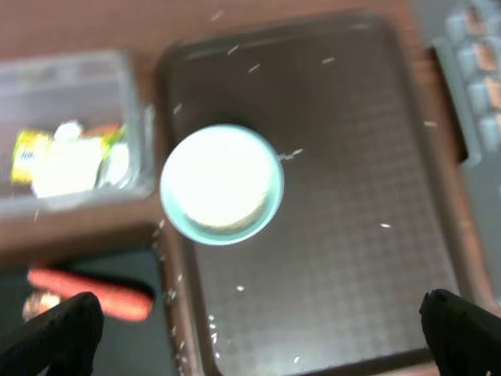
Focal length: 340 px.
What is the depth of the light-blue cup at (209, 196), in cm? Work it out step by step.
Actual span ≈ 12.7 cm
Opposite edges: (177, 229), (265, 141)
Span in the image = √((265 - 177)² + (229 - 141)²) = 124 px
Distance = focal length × actual span / span in the image = 340 × 12.7 / 124 = 34.8 cm
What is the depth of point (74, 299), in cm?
8.4
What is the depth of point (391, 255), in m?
0.371
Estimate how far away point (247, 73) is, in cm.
41.1
